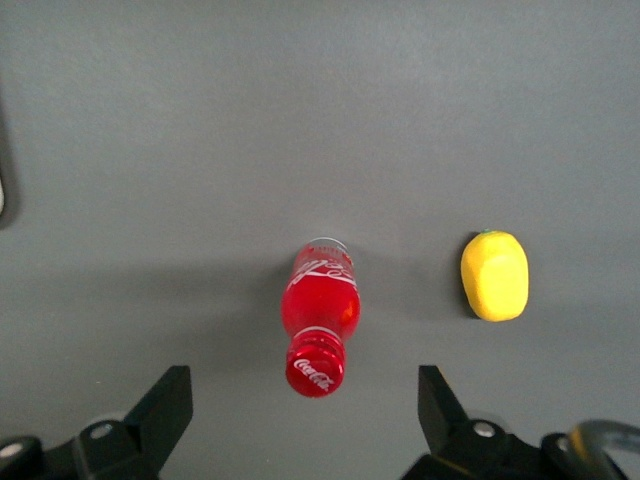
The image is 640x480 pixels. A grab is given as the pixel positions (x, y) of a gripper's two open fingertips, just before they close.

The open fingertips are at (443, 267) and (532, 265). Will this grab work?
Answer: Yes

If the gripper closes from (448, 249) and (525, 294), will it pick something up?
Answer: Yes

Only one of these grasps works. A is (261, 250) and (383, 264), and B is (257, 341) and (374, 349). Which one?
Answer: B

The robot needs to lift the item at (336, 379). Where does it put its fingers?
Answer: [[268, 331], [365, 331]]

